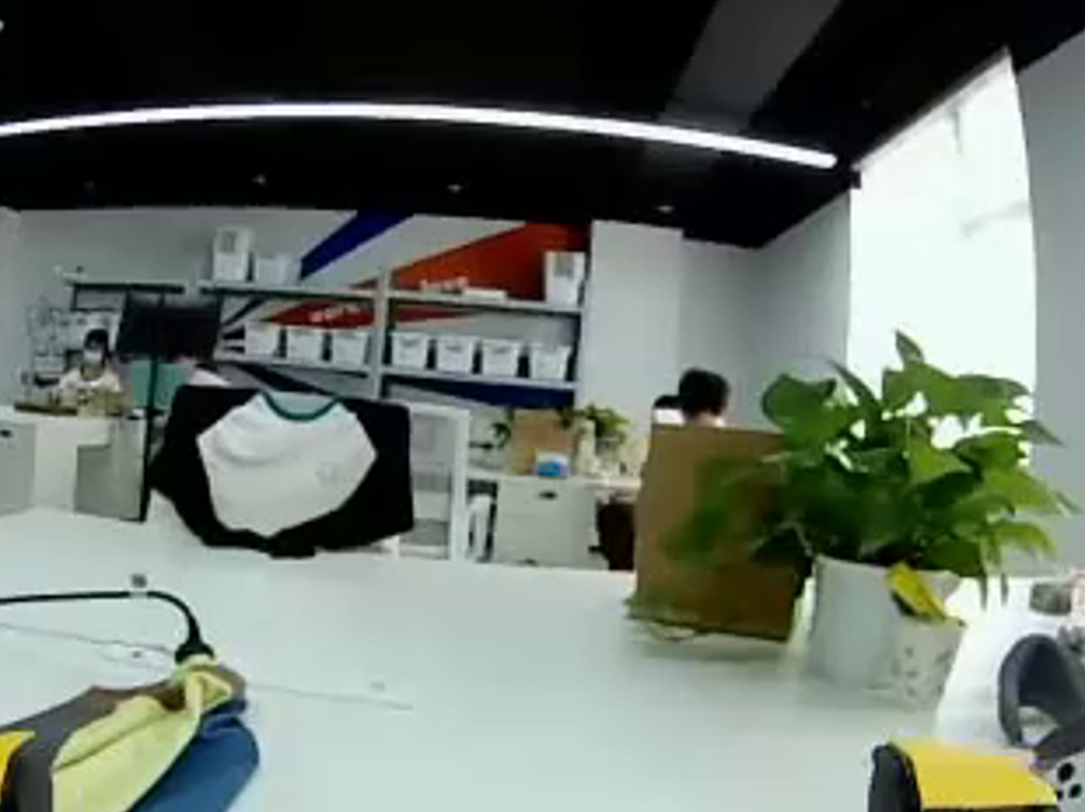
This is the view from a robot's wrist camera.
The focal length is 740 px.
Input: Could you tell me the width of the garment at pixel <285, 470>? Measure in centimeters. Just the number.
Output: 28.5
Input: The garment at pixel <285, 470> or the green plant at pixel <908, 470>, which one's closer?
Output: green plant
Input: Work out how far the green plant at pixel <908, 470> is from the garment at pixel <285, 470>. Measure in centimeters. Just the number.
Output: 97.6
